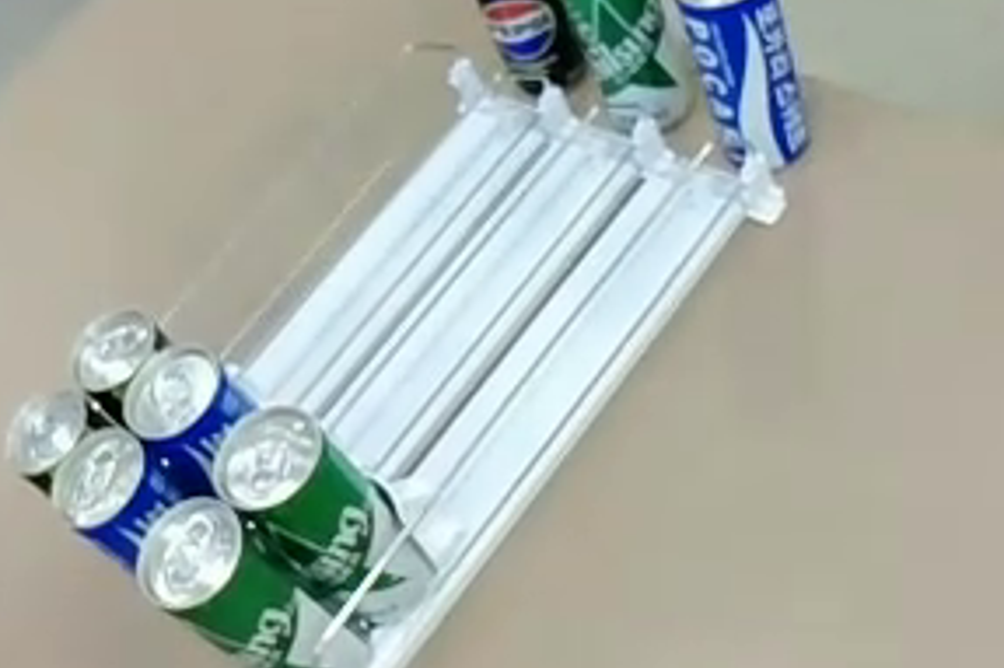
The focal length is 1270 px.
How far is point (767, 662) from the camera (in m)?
0.564
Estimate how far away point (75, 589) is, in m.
0.727
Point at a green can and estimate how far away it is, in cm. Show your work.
Location: (320, 512)
Endpoints: (279, 559), (365, 477)
Size in pixels = sqrt((365 - 279)^2 + (559 - 477)^2) = 119 px
Real size: about 5.3 cm
Depth = focal length * real size / size in pixels = 1270 * 5.3 / 119 = 56.6 cm
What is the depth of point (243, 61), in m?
0.956
